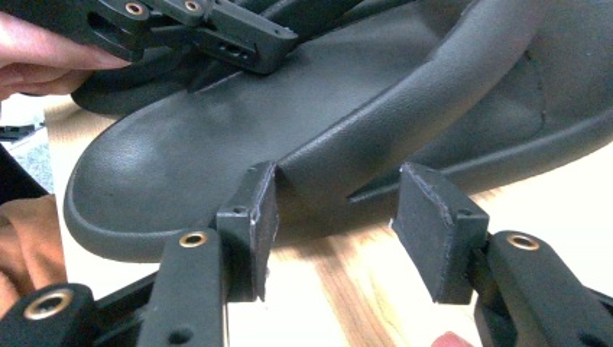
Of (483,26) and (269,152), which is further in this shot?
(269,152)

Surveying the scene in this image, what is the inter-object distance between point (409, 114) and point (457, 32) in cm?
2.7

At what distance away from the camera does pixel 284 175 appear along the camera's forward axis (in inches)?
3.81

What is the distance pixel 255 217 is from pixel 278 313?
7.3cm

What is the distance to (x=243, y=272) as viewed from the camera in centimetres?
7.3

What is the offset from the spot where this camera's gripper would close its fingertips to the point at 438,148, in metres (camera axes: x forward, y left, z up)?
(0.009, -0.043, 0.016)

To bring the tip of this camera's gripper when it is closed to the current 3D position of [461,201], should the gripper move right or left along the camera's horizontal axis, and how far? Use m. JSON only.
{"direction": "right", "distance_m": 0.027}

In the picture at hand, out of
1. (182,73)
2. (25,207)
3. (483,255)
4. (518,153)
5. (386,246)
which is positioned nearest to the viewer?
(483,255)

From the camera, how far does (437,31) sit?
0.577ft

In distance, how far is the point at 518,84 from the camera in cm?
14.1

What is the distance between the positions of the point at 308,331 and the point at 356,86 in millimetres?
116

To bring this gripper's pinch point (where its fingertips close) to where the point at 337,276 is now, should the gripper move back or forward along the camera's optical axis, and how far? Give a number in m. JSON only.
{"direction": "forward", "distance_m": 0.019}

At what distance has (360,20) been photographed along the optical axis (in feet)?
0.617

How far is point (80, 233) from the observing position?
0.128 metres

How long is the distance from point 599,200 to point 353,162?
11.9 centimetres

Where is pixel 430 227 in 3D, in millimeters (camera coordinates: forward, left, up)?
(76, -30, -13)

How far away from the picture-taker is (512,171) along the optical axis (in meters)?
0.115

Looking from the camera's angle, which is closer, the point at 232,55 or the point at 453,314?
the point at 453,314

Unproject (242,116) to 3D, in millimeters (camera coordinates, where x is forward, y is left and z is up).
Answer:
(164, 33, 30)

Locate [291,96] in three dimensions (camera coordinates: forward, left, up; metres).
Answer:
(0.164, 0.008, 0.040)

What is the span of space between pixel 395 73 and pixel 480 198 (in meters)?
0.074

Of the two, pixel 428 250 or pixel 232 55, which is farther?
pixel 232 55

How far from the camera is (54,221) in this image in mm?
228

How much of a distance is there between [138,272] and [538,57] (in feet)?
0.681

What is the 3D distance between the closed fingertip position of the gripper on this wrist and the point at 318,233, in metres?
0.021

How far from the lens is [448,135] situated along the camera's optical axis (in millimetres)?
126

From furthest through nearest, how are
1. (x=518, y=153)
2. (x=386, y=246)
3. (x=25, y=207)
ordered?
(x=25, y=207) → (x=386, y=246) → (x=518, y=153)
